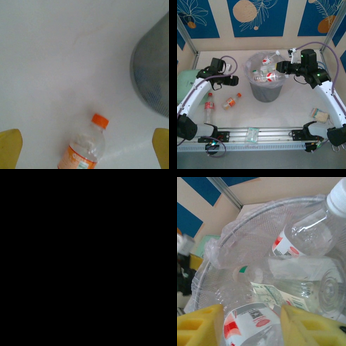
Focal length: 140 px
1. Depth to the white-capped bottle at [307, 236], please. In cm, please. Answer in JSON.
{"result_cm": 15.8}
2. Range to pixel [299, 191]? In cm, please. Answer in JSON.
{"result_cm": 60.7}
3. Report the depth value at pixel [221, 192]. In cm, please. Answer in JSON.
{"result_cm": 80.2}
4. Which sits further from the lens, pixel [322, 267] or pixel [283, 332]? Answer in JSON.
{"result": "pixel [322, 267]"}
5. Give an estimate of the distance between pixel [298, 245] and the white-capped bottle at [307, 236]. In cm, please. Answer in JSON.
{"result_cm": 1.4}
